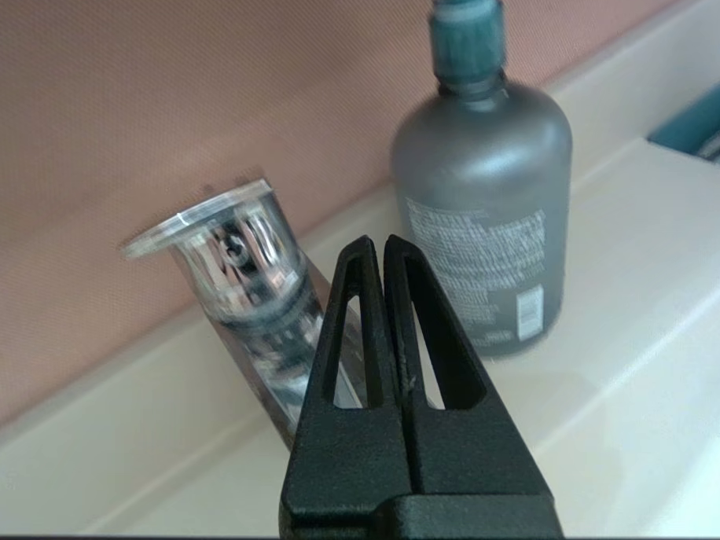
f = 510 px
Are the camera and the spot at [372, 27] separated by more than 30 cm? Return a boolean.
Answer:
false
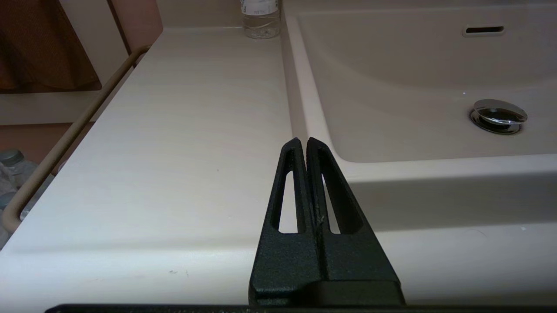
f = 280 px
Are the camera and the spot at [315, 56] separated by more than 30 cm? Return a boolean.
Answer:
true
